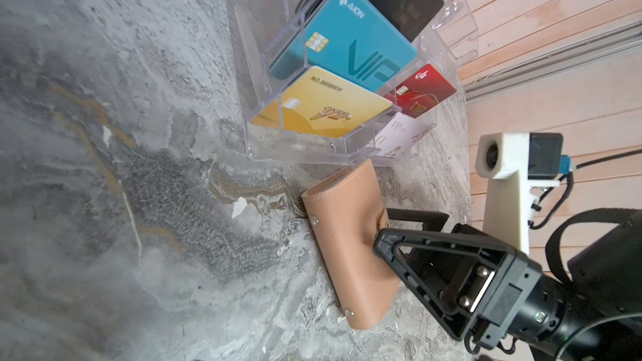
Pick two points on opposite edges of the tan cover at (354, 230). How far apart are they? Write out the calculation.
True span: about 10.9 cm
Opposite edges: (334, 174), (384, 315)
Span in pixels = sqrt((384 - 334)^2 + (315 - 174)^2) = 150 px
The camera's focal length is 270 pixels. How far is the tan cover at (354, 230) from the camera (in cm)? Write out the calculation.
Distance from the camera = focal length * true span / span in pixels = 270 * 10.9 / 150 = 19.6 cm
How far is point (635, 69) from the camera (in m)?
0.555
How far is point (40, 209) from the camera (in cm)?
9.1
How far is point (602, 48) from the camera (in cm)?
57.1
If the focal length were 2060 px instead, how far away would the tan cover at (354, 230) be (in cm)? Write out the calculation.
Distance from the camera = focal length * true span / span in pixels = 2060 * 10.9 / 150 = 149.7 cm
